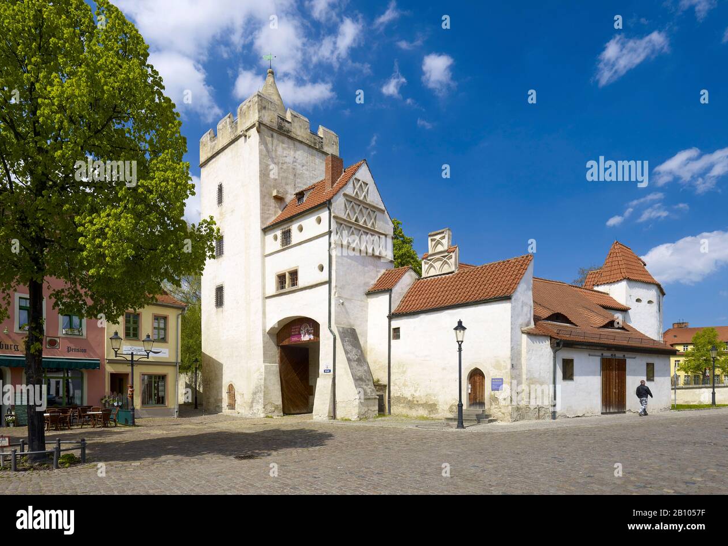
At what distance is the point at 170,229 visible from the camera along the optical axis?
500 inches

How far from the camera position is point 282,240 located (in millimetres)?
28019

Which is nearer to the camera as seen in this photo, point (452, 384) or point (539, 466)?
point (539, 466)

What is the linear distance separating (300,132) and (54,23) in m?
20.1

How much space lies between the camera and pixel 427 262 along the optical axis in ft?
88.5

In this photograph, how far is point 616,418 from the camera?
22.1m

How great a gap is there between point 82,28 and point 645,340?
89.5 feet

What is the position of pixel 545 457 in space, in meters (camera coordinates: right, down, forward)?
(3.91, 3.97, 11.45)

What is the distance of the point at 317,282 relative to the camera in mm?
25455

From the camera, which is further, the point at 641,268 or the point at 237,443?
the point at 641,268

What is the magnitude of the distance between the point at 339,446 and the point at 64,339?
1802 centimetres

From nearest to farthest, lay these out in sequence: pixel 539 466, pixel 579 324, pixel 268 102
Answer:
pixel 539 466
pixel 579 324
pixel 268 102

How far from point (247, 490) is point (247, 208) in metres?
22.8

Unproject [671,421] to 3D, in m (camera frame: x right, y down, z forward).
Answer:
(11.83, 5.70, 20.49)

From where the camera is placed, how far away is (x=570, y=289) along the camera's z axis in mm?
30658

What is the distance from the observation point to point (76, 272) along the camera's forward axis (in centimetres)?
1240

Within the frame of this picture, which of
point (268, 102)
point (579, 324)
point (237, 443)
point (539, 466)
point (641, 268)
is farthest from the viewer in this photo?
point (641, 268)

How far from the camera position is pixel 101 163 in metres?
12.0

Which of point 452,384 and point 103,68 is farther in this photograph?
point 452,384

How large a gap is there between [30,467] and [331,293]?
49.1 ft

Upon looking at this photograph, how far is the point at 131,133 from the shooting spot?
12.8 meters

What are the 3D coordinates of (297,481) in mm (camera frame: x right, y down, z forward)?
(-1171, 3654, 9266)
